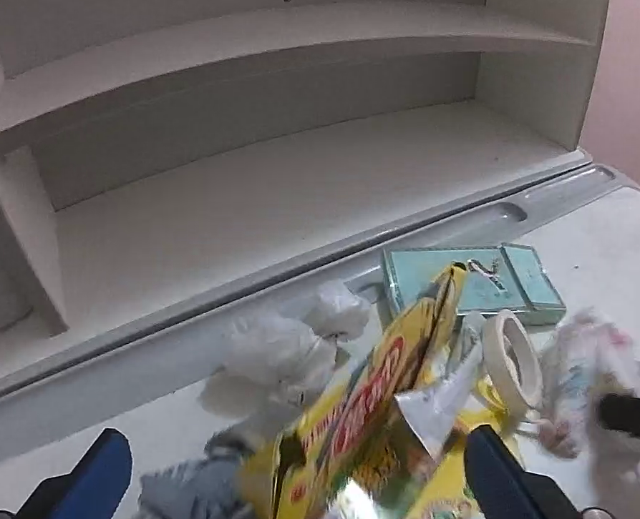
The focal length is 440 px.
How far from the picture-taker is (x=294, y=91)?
37.6 cm

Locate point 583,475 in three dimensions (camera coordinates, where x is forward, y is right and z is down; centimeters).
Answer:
(16.1, 12.6, 9.6)

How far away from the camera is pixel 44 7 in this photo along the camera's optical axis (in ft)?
0.737

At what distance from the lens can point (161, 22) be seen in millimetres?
280

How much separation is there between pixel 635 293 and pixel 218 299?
0.914 feet

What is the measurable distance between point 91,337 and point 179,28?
0.708 ft

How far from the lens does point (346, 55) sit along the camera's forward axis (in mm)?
218

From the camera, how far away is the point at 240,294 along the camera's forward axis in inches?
9.72

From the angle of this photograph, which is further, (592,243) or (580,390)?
(592,243)

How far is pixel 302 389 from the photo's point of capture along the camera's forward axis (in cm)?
18.3

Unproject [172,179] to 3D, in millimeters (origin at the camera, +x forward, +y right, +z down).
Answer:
(344, -120, -68)

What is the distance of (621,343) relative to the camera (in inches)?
7.23

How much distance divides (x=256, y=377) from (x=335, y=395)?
0.078m

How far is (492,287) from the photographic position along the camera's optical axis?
9.13 inches

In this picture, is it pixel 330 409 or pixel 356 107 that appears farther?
pixel 356 107

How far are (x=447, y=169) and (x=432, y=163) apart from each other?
14 mm

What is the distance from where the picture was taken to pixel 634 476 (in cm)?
15.7

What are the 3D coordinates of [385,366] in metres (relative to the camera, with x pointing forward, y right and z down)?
(0.137, 0.021, 0.034)

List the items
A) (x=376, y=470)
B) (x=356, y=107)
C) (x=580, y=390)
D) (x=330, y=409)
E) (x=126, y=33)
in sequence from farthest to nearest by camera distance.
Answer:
(x=356, y=107), (x=126, y=33), (x=580, y=390), (x=376, y=470), (x=330, y=409)

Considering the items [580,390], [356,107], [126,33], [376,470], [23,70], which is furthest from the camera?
[356,107]

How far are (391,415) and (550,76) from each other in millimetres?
410

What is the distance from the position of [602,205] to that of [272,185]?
0.937 ft

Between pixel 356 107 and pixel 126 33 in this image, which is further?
pixel 356 107
